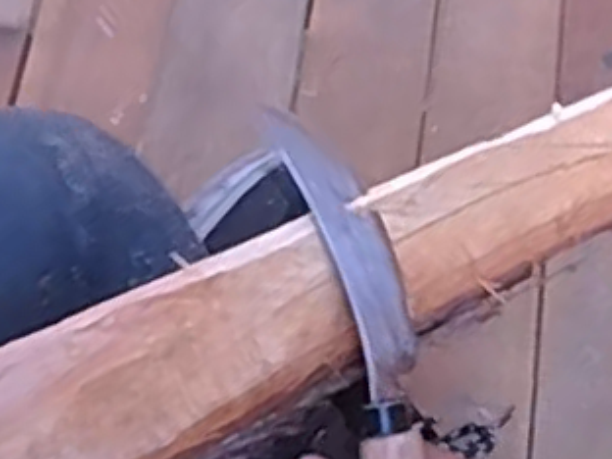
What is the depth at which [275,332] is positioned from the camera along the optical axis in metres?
0.410

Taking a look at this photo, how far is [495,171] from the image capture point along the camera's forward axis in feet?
1.328

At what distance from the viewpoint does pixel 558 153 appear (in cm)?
40.9

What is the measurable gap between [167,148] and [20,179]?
12.42 inches

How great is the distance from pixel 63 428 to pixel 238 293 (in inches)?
3.15

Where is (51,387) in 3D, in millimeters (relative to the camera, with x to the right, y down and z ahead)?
(-89, 56, 397)

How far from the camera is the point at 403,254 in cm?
40.9

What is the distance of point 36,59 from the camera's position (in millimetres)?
771

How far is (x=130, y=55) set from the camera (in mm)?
773

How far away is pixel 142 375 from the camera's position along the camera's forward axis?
40.3 centimetres

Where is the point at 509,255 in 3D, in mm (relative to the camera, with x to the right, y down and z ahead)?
(78, 10, 421)

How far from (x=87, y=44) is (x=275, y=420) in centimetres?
42.4

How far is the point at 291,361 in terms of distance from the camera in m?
0.415

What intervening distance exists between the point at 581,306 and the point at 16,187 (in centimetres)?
39.6

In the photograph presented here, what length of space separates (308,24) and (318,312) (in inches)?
16.09

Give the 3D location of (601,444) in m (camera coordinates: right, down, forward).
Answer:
(0.177, 0.129, 0.651)

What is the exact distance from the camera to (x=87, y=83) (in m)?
0.763
